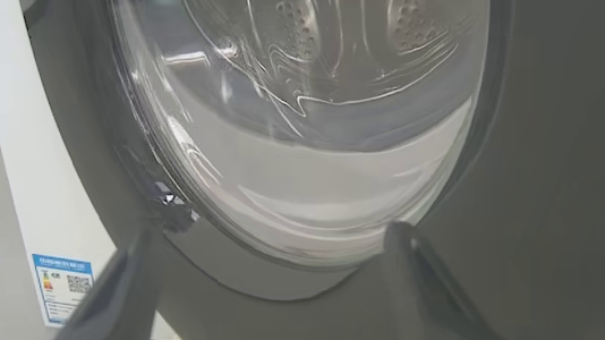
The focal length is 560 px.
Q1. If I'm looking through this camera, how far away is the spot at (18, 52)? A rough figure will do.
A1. Somewhere near 45 cm.

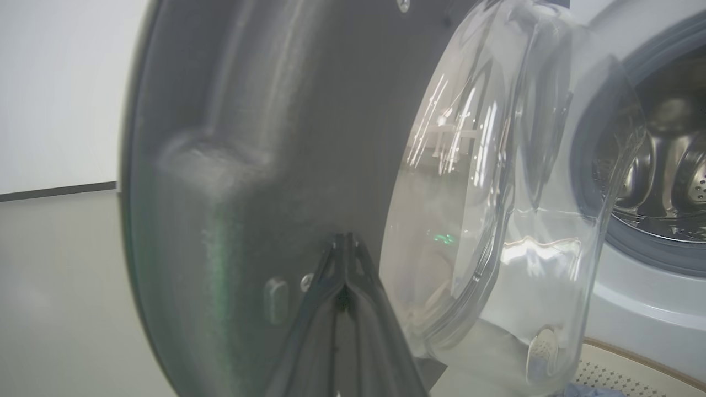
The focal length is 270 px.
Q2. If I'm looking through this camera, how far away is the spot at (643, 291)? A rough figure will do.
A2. Somewhere near 37 cm.

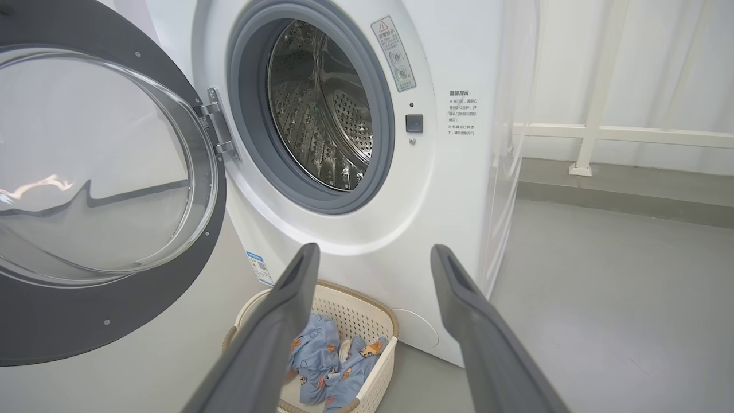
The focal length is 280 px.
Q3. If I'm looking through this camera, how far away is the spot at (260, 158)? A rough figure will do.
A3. Somewhere near 53 cm.

